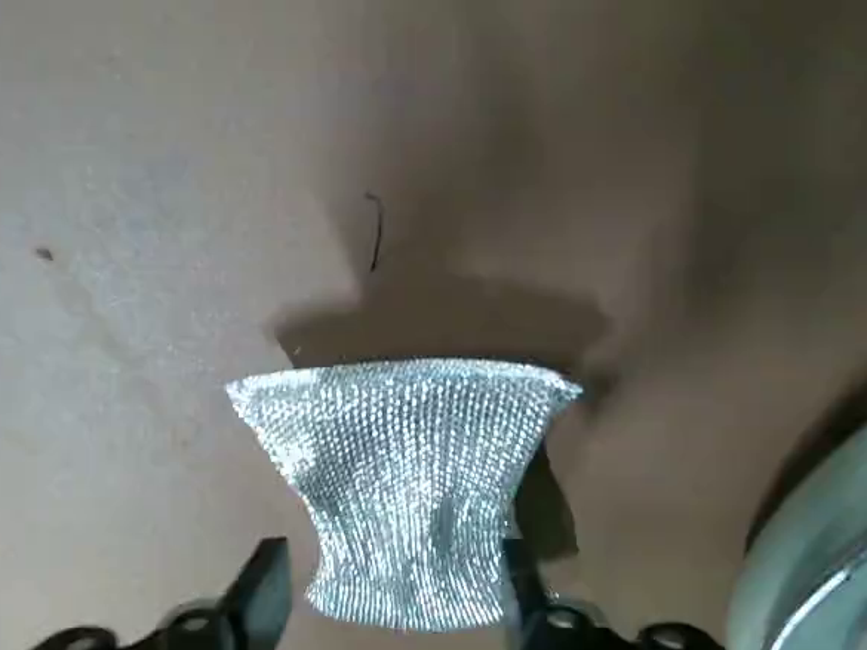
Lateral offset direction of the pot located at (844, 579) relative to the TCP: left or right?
Right.
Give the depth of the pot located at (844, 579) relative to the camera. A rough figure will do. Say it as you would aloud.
One hundred thirty-nine millimetres.
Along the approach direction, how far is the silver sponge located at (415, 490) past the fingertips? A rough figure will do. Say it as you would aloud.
Eleven millimetres.
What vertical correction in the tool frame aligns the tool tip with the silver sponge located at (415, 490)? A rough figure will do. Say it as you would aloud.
Up: fifteen millimetres.
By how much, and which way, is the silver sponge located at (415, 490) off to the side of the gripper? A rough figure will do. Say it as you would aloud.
Right: four millimetres.
